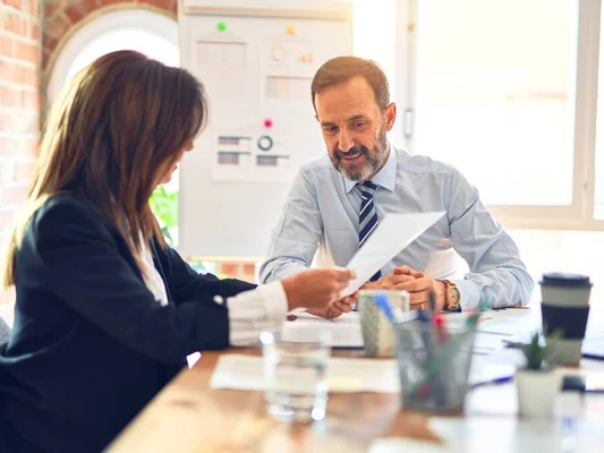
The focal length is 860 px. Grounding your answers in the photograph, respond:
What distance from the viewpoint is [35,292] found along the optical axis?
4.77 feet

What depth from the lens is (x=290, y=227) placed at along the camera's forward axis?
7.76 ft

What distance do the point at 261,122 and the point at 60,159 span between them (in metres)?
1.79

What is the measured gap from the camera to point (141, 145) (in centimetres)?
152

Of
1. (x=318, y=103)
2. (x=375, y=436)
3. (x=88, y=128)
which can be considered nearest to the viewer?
(x=375, y=436)

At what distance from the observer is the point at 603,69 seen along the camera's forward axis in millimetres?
3407

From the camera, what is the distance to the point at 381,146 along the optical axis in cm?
241

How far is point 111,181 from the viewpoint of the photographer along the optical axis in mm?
1525

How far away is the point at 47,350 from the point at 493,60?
251 centimetres

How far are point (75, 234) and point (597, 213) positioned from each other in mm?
2545

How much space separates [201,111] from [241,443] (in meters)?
0.76

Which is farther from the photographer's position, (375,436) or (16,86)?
(16,86)

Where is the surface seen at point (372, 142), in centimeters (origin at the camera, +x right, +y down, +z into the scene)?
(19, -23, 239)

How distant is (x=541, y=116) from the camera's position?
3.46m

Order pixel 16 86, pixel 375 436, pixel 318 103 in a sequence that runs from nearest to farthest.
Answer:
pixel 375 436
pixel 318 103
pixel 16 86

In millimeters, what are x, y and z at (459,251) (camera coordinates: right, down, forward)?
(440, 71, 2412)

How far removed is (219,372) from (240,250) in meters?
1.92

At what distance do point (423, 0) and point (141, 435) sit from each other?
9.12 ft

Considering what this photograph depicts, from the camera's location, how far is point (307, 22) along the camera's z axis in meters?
3.27

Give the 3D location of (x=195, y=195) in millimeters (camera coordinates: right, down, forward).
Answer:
(-404, -118, 3264)

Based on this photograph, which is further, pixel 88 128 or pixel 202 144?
pixel 202 144

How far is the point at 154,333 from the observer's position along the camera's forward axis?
4.53ft

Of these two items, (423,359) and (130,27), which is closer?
(423,359)
